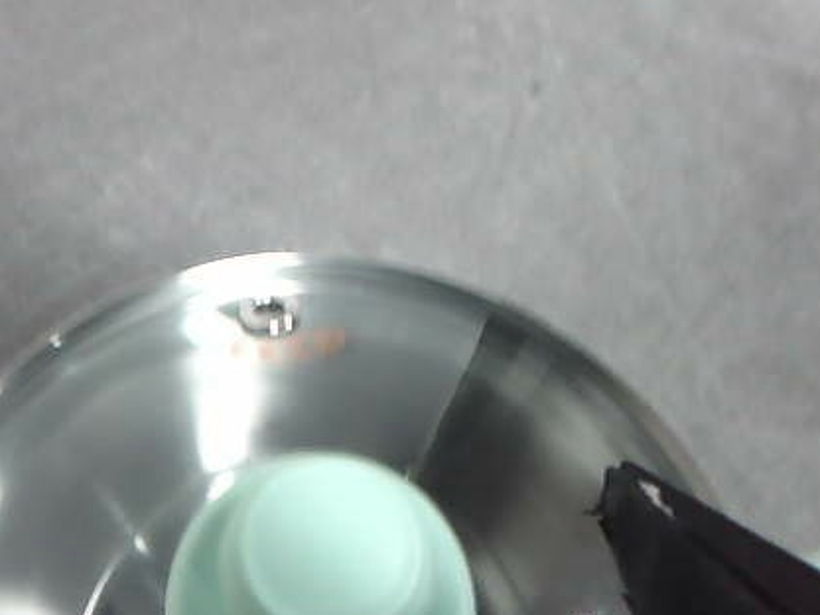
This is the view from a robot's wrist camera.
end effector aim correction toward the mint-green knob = Right 0.3 cm and down 1.4 cm.
